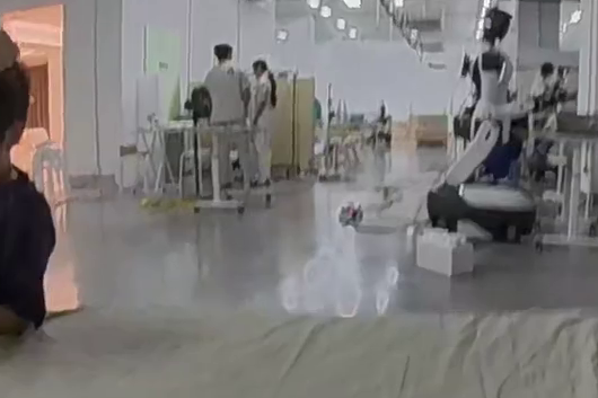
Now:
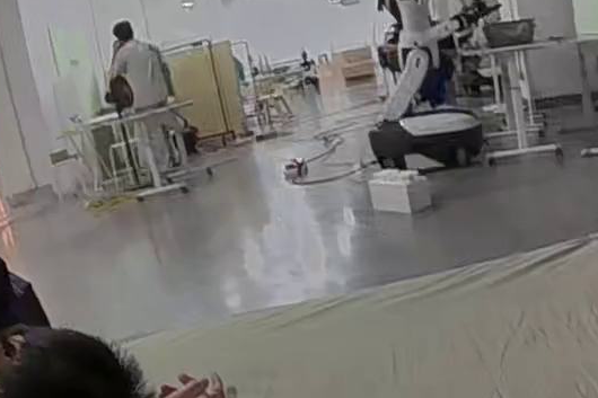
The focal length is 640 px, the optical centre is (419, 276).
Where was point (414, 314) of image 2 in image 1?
[428, 339]
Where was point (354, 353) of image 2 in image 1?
[366, 358]
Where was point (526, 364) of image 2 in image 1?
[516, 395]
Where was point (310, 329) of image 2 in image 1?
[332, 333]
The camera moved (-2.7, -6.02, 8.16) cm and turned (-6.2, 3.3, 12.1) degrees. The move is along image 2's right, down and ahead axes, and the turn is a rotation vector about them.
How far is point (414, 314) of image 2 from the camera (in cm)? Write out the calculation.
Match in image 1: (428, 339)
Lens distortion: small
Without the rotation = (428, 339) rotated by (6.2, -3.3, -12.1) degrees = (397, 271)
Disparity in y = 271 - 314 = -43 px
Pixels from centre = 271 - 276 = -5 px
Depth = (focal length · move down - pixels from centre · move ahead) / disparity = (640 · (-6.02) - (-5) · 8.16) / (-43) = (-3852.8 - (-40.8)) / (-43) = -3812 / (-43) = 88.7 cm
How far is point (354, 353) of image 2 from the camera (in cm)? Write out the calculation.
Match in image 1: (366, 358)
Lens distortion: small
Without the rotation = (366, 358) rotated by (6.2, -3.3, -12.1) degrees = (341, 302)
Disparity in y = 302 - 353 = -51 px
Pixels from centre = 302 - 276 = 26 px
Depth = (focal length · move down - pixels from centre · move ahead) / disparity = (640 · (-6.02) - 26 · 8.16) / (-51) = (-3852.8 - 212.16) / (-51) = -4064.96 / (-51) = 79.7 cm
